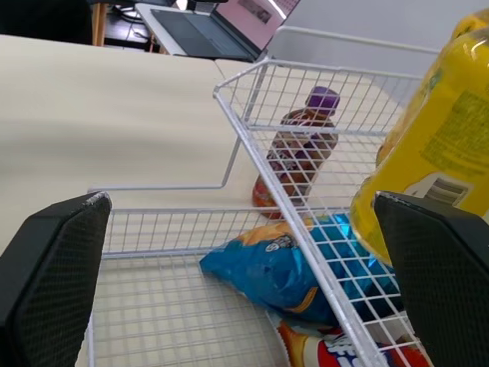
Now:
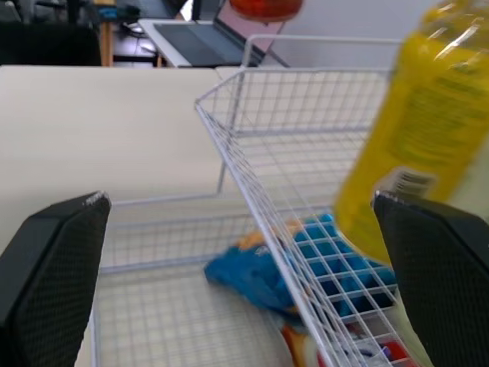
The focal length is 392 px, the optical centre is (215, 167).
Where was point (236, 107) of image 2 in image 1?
[254, 99]
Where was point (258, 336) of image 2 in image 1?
[254, 333]
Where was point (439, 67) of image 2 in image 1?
out of view
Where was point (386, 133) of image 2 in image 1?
[423, 138]
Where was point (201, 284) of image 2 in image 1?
[197, 277]
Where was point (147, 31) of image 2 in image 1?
[143, 16]
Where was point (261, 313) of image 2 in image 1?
[257, 310]
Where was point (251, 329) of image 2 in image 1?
[247, 326]
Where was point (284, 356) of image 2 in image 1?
[280, 355]
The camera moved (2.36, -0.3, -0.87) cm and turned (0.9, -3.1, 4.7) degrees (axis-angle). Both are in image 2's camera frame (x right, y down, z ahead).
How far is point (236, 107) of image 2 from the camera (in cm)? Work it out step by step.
Same point in image 1: (254, 99)
Lens distortion: small
Without the rotation = (254, 99) rotated by (-0.9, 3.1, -4.7) degrees = (270, 101)
Parallax in x = 270 - 236 = 34 px
Pixels from centre = 270 - 215 = 55 px
Depth = (focal length * move right - pixels from centre * move ahead) / parallax = (392 * 2.36 - 55 * (-0.87)) / 34 = (925.12 - (-47.85)) / 34 = 972.97 / 34 = 28.6 cm
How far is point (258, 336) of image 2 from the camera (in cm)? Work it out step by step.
Same point in image 1: (254, 333)
Lens distortion: small
Without the rotation = (254, 333) rotated by (-0.9, 3.1, -4.7) degrees = (290, 337)
Parallax in x = 290 - 258 = 32 px
Pixels from centre = 290 - 215 = 75 px
Depth = (focal length * move right - pixels from centre * move ahead) / parallax = (392 * 2.36 - 75 * (-0.87)) / 32 = (925.12 - (-65.25)) / 32 = 990.37 / 32 = 30.9 cm
